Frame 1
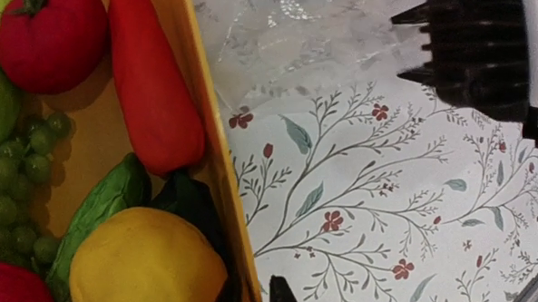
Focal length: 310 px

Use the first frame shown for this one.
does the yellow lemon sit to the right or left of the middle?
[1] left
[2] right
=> 1
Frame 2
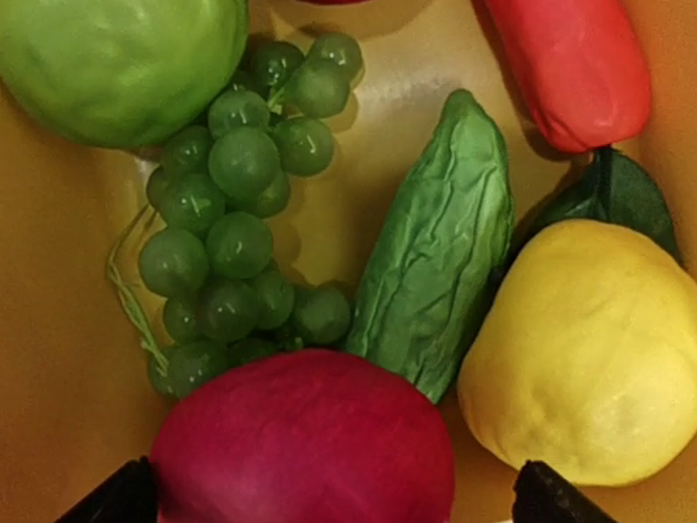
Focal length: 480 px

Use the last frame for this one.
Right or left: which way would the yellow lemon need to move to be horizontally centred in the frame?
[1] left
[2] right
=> 1
